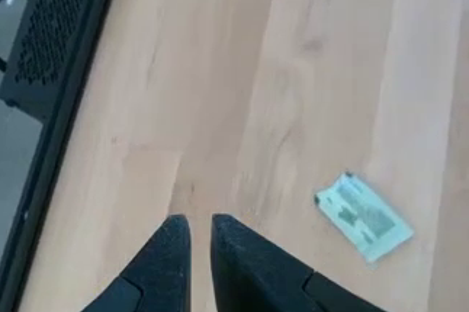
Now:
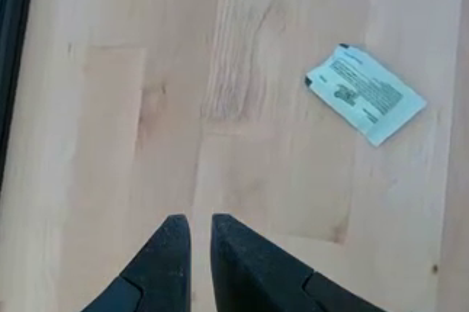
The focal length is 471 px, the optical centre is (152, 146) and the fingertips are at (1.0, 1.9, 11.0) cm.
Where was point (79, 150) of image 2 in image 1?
[112, 230]
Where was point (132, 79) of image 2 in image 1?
[167, 176]
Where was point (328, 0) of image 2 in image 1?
[338, 135]
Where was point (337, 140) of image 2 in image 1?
[338, 253]
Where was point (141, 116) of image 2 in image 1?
[171, 209]
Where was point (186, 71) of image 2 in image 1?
[214, 176]
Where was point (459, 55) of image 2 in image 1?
[442, 197]
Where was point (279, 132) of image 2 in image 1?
[290, 239]
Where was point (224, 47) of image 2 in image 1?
[248, 160]
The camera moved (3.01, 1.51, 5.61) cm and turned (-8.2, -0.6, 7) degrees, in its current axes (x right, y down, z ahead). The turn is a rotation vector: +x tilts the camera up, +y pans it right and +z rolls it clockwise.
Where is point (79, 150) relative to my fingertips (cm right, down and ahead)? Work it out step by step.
Match in image 1: (112, 230)
Lens distortion: small
Corrected for the turn = (112, 230) rotated by (8.2, 0.6, -7) degrees = (124, 166)
Parallax in x = 124 - 79 = 45 px
Pixels from centre = 124 - 152 = -28 px
Depth = (focal length * move right - pixels from centre * move ahead) / parallax = (471 * 3.01 - (-28) * 5.61) / 45 = (1417.71 - (-157.08)) / 45 = 1574.79 / 45 = 35.0 cm
Right of the camera = (x - centre x) * depth / focal length = (79 - 152) * 35.0 / 471 = -5.4 cm
Down from the camera = (y - centre y) * depth / focal length = (150 - 146) * 35.0 / 471 = 0.3 cm
From the fingertips = (right, down, depth) - fingertips = (-5.4, 0.3, 35.0) - (1.0, 1.9, 11.0) = (-6.4, -1.6, 24.0) cm
Would closing now pinch that exact spot? no
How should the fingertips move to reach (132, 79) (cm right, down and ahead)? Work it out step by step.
Match in image 1: (167, 176)
Lens distortion: small
Corrected for the turn = (167, 176) rotated by (8.2, 0.6, -7) degrees = (171, 106)
Parallax in x = 171 - 132 = 39 px
Pixels from centre = 171 - 152 = 19 px
Depth = (focal length * move right - pixels from centre * move ahead) / parallax = (471 * 3.01 - 19 * 5.61) / 39 = (1417.71 - 106.59) / 39 = 1311.12 / 39 = 33.6 cm
Right of the camera = (x - centre x) * depth / focal length = (132 - 152) * 33.6 / 471 = -1.4 cm
Down from the camera = (y - centre y) * depth / focal length = (79 - 146) * 33.6 / 471 = -4.8 cm
From the fingertips = (right, down, depth) - fingertips = (-1.4, -4.8, 33.6) - (1.0, 1.9, 11.0) = (-2.4, -6.7, 22.6) cm
Would closing now pinch that exact spot? no
